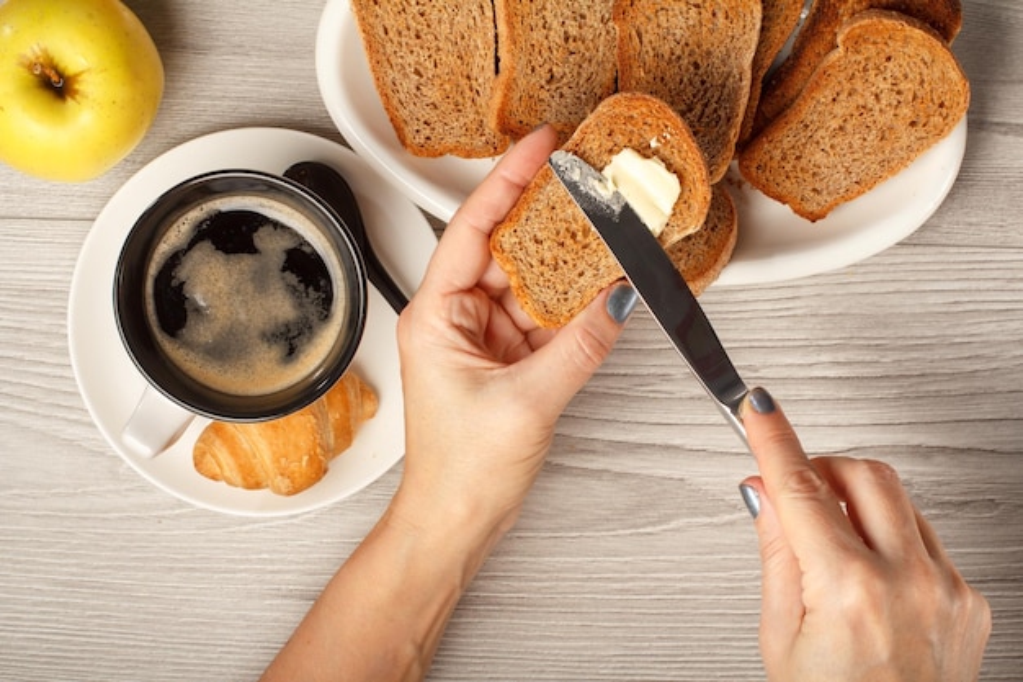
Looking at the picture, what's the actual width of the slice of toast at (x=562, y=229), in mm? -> 57 mm
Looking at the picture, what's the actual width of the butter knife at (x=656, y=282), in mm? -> 17 mm
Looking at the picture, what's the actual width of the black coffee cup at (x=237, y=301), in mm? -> 103 mm
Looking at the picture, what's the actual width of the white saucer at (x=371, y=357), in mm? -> 160 mm
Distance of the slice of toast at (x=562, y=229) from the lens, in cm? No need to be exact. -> 56 cm
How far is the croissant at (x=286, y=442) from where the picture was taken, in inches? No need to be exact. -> 23 in
